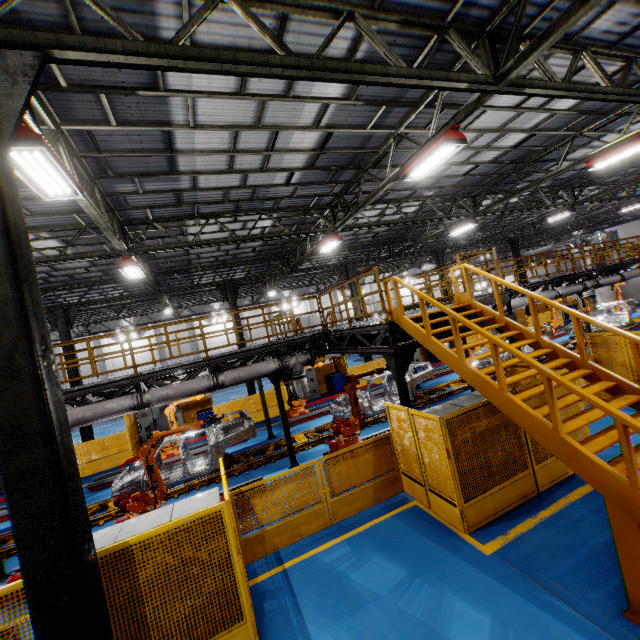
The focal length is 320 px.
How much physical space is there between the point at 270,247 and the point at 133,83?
39.6 feet

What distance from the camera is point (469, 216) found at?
50.7ft

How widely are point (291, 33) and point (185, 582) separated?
843 centimetres

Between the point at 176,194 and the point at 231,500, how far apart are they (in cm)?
837

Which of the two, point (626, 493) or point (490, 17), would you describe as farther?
point (490, 17)

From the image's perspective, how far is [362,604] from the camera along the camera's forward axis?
5.08m

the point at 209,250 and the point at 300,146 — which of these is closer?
the point at 300,146

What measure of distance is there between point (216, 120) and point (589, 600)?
1027cm

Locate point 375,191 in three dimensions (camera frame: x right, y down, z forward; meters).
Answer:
(1.73, -4.00, 9.96)

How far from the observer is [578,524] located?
571 centimetres

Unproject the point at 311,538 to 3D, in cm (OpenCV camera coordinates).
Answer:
(-18, 473, 693)

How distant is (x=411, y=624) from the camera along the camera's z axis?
4590 mm

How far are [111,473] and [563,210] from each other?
26808mm

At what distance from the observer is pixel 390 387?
50.2 feet

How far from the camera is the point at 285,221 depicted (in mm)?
13938

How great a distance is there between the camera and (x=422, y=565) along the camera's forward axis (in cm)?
557

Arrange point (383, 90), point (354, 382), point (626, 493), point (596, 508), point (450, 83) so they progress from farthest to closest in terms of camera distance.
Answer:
point (354, 382), point (383, 90), point (596, 508), point (450, 83), point (626, 493)

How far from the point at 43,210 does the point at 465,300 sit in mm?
11622

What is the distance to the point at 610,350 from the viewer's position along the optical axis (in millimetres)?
10219

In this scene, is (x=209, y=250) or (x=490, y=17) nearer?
(x=490, y=17)

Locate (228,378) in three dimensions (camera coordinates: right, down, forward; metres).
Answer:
(-2.73, 1.75, 9.55)

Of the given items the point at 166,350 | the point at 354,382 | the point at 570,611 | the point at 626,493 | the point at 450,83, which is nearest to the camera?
the point at 626,493

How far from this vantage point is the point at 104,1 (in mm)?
4152
